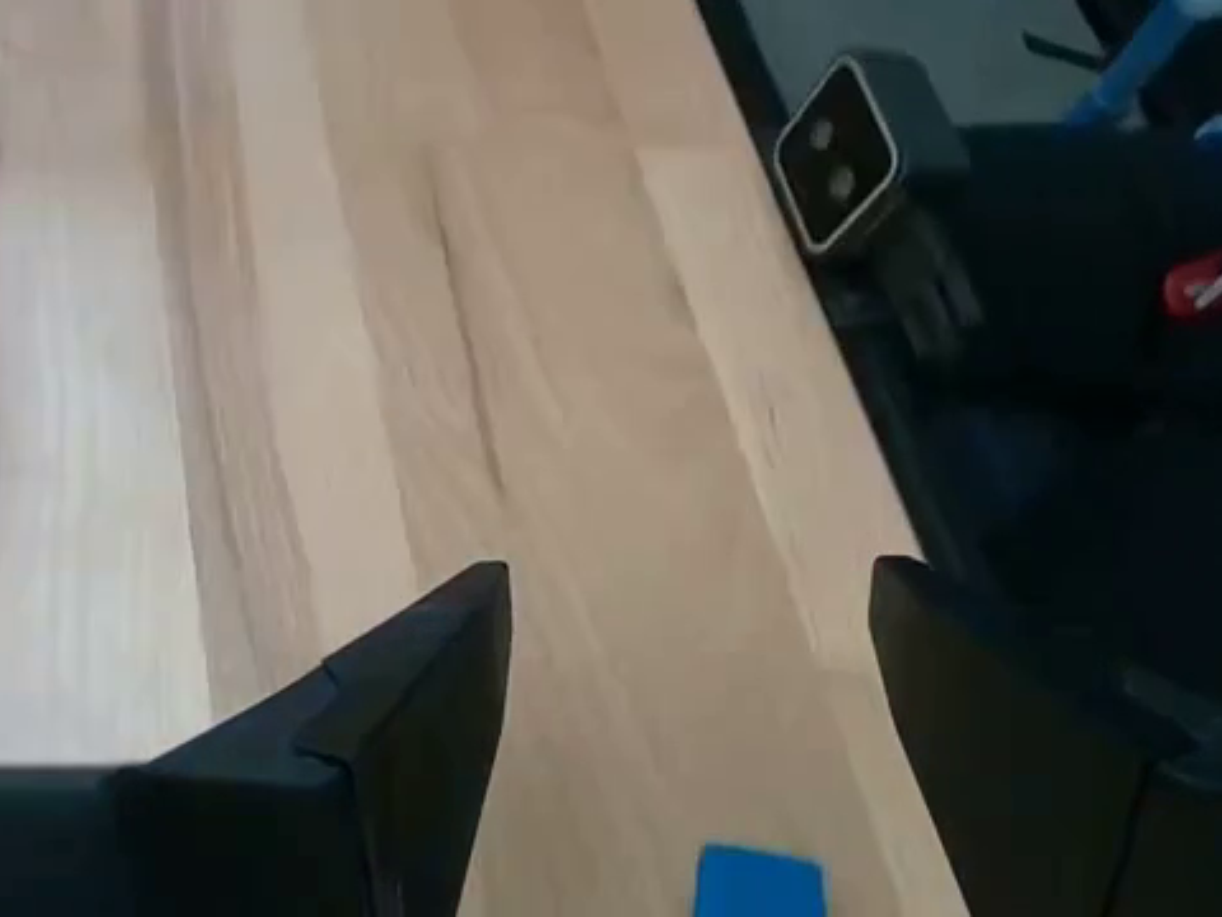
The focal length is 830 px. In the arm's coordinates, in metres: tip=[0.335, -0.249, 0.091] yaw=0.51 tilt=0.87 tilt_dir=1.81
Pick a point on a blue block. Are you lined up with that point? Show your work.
Blue block: pixel (759, 882)
Going straight down, the gripper lands at: (538, 727)
Gap right in the picture ≈ 0.051 m
Gap up in the picture ≈ -0.032 m
Picture right, in the arm's axes = (cos(yaw), sin(yaw)) = (cos(0.51), sin(0.51)) = (0.873, 0.488)
Picture up, in the arm's axes = (-sin(yaw), cos(yaw)) = (-0.488, 0.873)
Move = gap right × picture right + gap up × picture up = 0.051 × (0.873, 0.488) + (-0.032) × (-0.488, 0.873) = (0.060, -0.003) m
Goal = tip + move = (0.335, -0.249) + (0.060, -0.003) = (0.395, -0.252) m
Length of the move = √(0.060² + (-0.003)²) = 0.060 m
Lined up (within 0.02 m)? 0.060 ≥ 0.02, so no
